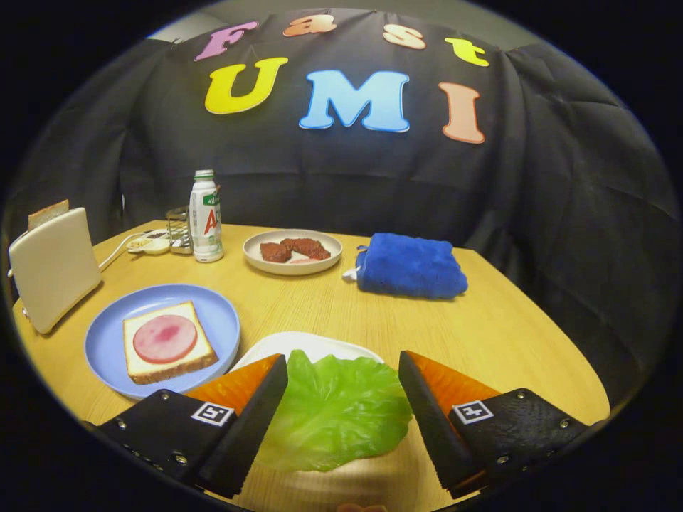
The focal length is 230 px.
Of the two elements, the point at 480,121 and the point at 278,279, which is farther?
the point at 480,121

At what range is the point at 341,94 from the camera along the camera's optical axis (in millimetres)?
599

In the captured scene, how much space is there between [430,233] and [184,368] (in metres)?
0.78

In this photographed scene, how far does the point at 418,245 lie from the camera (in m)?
0.40

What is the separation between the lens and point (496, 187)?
669 millimetres

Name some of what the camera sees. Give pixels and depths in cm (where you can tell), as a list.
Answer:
- folded blue cloth (411,264): 35.7 cm
- blue plate (106,341)
- table (506,334): 25.6 cm
- white tray (307,344): 22.6 cm
- pale dish (257,257)
- leafy greens (336,411): 11.6 cm

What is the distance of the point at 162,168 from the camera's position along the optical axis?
2.197 feet

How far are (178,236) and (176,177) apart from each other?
458 mm

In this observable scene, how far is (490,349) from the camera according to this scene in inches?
9.05

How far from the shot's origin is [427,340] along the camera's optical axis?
0.830 feet

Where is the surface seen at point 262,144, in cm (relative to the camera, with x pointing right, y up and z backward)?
(-26.5, 43.1, -66.9)

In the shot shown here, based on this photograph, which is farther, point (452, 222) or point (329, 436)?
point (452, 222)

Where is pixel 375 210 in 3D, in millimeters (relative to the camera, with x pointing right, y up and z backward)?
(109, 169, -739)

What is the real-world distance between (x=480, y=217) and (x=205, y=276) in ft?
2.78

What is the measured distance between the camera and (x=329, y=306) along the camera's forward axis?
0.32 meters

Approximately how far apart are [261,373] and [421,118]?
84.0cm

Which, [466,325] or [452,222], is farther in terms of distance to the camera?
[452,222]

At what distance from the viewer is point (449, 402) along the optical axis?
0.07 m
